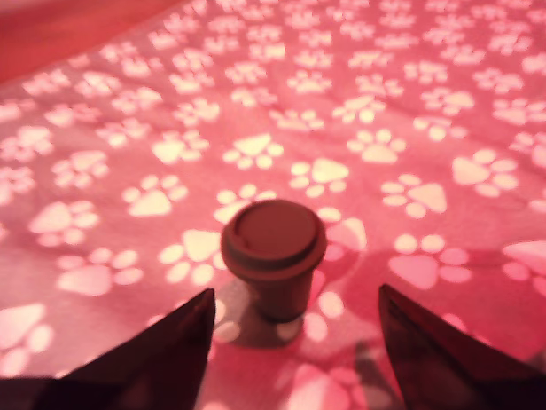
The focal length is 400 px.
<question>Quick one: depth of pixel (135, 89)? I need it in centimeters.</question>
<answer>about 30.2 cm</answer>
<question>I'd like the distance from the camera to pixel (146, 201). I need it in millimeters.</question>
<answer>about 209 mm</answer>
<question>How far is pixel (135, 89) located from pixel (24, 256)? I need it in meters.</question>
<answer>about 0.162 m</answer>
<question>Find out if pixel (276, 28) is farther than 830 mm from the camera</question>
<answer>no</answer>
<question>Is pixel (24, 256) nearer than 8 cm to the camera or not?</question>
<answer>no</answer>
